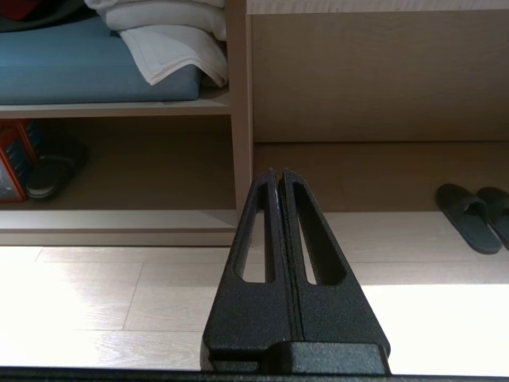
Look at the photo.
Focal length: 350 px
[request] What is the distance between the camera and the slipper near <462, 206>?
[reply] 39.9in.
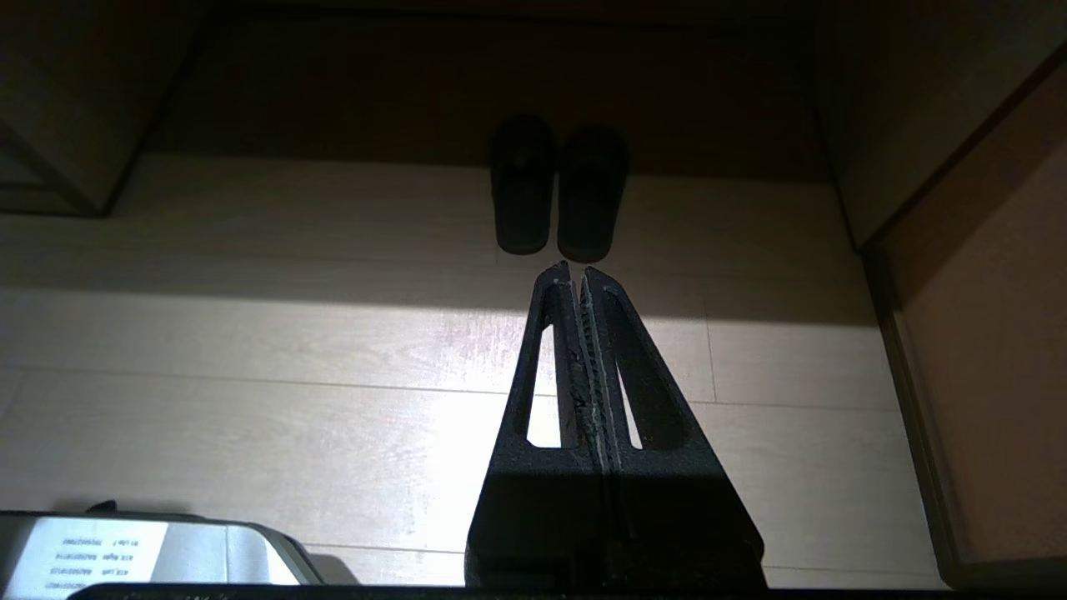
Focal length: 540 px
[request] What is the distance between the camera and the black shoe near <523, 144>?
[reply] 33.4in.
